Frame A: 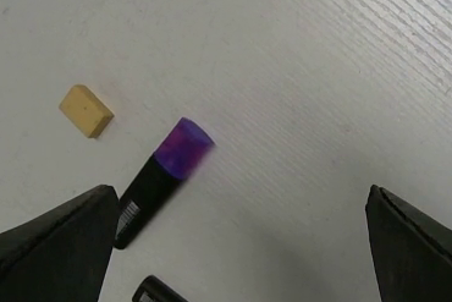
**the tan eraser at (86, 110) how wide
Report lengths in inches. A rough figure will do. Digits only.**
1

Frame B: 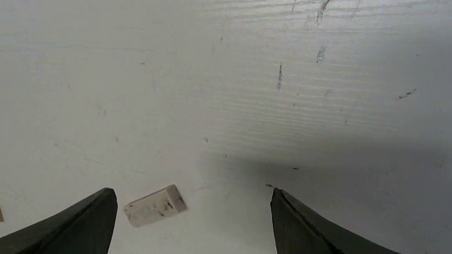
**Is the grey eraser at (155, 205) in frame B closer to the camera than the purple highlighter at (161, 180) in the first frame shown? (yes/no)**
Yes

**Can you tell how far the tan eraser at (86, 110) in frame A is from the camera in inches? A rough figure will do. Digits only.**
13

